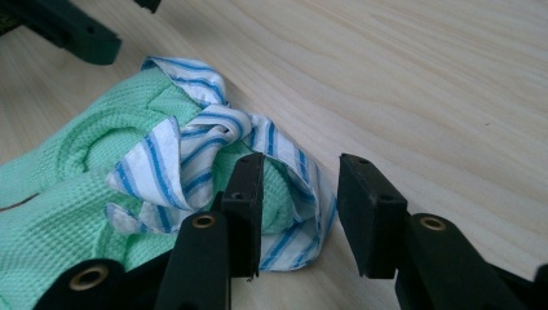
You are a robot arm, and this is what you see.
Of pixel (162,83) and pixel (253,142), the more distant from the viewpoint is pixel (162,83).
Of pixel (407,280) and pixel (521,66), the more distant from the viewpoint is pixel (521,66).
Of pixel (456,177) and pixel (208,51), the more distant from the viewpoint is pixel (208,51).
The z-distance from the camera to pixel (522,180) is 12.7 centimeters.
